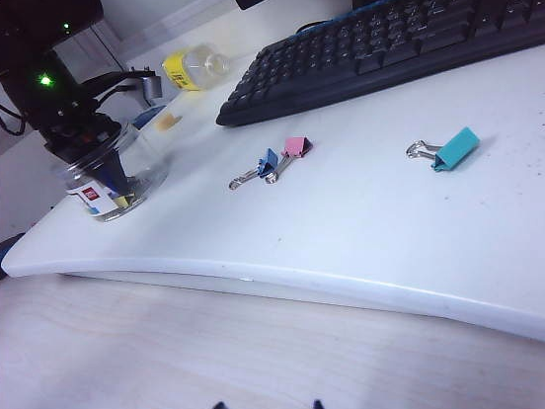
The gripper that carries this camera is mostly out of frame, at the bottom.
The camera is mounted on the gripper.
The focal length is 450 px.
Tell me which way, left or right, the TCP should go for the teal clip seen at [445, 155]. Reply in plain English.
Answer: Right, judging by the image.
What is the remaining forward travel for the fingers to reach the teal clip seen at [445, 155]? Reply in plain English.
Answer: 18.2 centimetres more.
